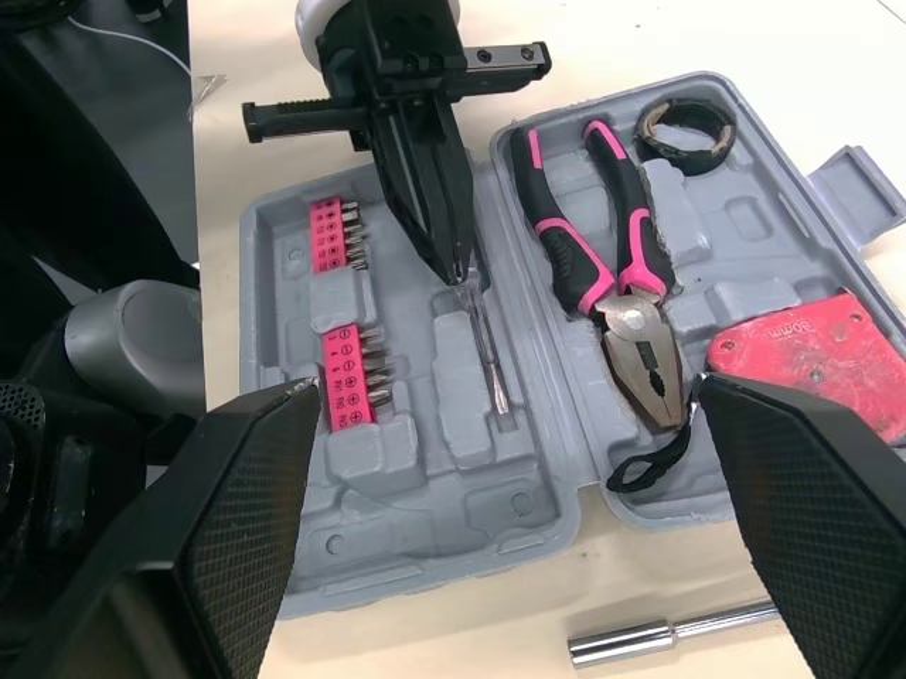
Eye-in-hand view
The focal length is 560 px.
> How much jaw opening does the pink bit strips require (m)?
0.016 metres
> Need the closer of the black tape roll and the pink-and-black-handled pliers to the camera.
The pink-and-black-handled pliers
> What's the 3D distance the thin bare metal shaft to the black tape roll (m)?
0.148 metres
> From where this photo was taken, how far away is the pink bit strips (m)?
0.223 metres
